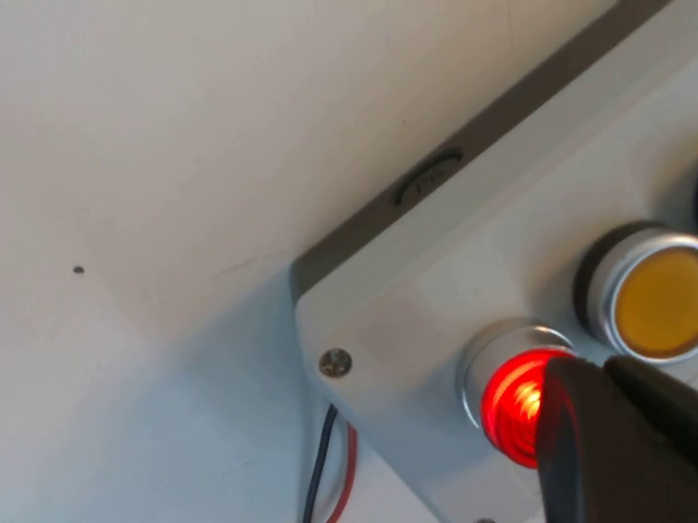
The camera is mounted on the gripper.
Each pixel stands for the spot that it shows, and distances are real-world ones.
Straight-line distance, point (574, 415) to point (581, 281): 6 cm.
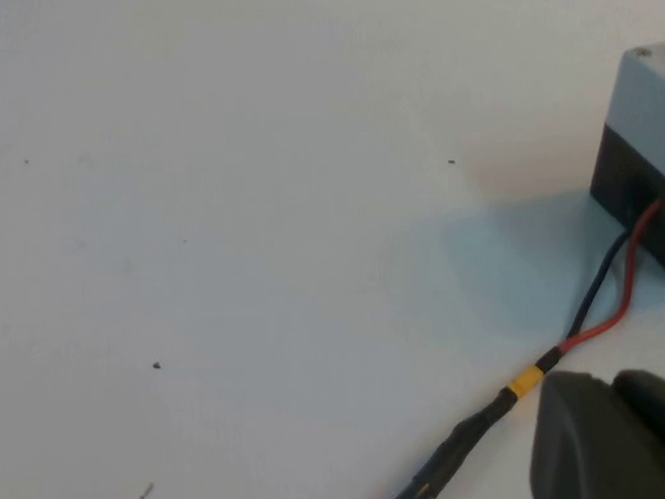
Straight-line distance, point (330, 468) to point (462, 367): 6 cm.
